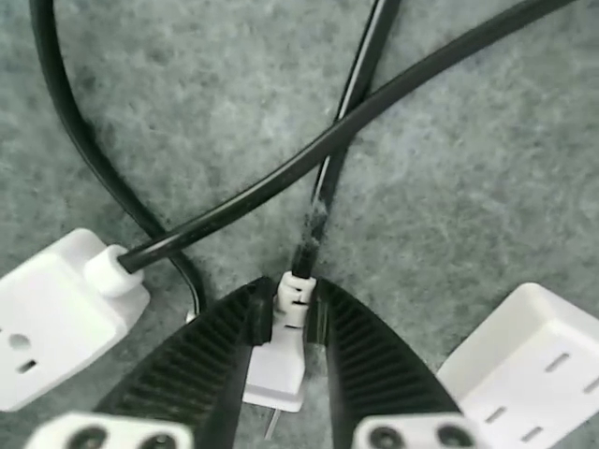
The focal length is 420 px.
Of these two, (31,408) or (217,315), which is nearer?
(217,315)

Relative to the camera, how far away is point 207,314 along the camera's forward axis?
0.108 metres

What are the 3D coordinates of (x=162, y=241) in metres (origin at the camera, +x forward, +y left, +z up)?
(0.111, 0.035, -0.006)

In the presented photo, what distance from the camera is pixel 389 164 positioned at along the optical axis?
0.398 feet

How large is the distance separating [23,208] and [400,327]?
0.118 m

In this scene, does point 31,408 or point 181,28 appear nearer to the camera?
point 181,28

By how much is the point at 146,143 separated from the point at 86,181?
21mm

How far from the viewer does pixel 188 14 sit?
11.1cm

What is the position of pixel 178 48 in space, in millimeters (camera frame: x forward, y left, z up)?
(113, 31, 45)

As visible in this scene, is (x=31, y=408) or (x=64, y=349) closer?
(x=64, y=349)

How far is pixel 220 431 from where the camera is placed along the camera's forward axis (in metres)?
0.086

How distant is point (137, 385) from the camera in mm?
86

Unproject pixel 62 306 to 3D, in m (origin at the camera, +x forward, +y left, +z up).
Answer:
(0.108, 0.059, -0.022)

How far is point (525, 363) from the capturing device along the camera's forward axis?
11.3 cm

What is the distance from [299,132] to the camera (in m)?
0.119

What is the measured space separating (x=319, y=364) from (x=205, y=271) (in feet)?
0.151

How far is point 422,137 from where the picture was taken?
120 mm

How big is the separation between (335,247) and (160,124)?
0.200ft

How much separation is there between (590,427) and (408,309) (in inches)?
3.12

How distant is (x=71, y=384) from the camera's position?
0.454ft
